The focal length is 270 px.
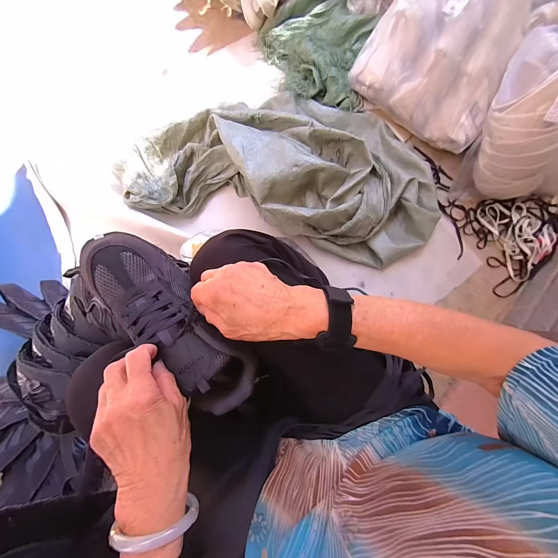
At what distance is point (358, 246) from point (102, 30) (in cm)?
111.9

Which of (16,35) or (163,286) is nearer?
(163,286)

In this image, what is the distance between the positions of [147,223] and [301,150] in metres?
0.45

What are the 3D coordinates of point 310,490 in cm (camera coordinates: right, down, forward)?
(3.4, 22.8, 29.2)

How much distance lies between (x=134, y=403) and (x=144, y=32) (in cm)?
119.2

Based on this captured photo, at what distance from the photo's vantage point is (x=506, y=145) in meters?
0.66

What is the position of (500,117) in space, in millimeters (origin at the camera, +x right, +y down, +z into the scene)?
(539, -393, 659)

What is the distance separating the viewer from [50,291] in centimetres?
63.6

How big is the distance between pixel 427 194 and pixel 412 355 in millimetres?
693

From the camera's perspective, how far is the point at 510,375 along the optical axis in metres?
0.21

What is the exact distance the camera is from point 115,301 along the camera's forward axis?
0.978 feet

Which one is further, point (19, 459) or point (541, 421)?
point (19, 459)

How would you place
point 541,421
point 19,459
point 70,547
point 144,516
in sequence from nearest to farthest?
point 541,421 < point 144,516 < point 70,547 < point 19,459

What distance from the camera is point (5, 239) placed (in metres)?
0.74

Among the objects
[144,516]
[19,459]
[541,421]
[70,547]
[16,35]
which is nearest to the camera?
[541,421]

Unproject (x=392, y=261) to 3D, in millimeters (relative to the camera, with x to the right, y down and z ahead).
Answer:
(318, -50, 759)

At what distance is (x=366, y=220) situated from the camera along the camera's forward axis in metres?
0.69

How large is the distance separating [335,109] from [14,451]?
1.12 meters

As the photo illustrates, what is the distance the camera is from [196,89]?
34.64 inches

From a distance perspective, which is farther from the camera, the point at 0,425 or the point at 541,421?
the point at 0,425

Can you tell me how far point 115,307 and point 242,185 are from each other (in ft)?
1.87

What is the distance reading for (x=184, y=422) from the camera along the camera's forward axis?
0.824 ft

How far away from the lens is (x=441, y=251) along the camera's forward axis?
0.78m
